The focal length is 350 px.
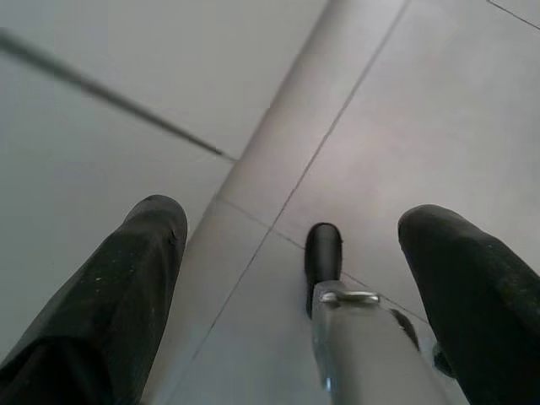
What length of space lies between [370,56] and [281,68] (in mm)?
225

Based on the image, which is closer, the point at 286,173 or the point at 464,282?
the point at 464,282

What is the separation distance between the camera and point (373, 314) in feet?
1.02

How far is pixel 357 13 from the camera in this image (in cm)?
63.3

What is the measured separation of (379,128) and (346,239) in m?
0.22

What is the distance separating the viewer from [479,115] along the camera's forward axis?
0.62 metres

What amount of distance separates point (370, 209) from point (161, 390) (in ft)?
1.76

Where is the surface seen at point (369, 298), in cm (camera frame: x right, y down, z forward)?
(10.4, 10.4, 36.8)

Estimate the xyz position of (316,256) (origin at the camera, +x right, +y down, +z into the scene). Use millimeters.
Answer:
(80, 101, 627)

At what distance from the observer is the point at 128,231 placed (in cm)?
7.7

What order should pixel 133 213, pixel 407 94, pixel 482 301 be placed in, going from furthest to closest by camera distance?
pixel 407 94 → pixel 133 213 → pixel 482 301

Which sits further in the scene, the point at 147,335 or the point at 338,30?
the point at 338,30

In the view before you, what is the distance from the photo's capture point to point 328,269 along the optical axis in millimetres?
613

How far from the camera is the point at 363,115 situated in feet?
2.11

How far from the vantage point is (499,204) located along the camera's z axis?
2.060 ft

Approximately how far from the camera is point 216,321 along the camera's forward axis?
666 mm

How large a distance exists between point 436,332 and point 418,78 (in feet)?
2.12

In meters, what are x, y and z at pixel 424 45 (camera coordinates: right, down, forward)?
(0.279, -0.286, 0.628)

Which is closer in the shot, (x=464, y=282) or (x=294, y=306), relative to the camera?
(x=464, y=282)

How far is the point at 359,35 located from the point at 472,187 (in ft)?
1.15

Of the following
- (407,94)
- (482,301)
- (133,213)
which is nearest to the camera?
(482,301)

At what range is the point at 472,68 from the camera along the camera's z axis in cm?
62.3

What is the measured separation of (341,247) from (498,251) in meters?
0.58
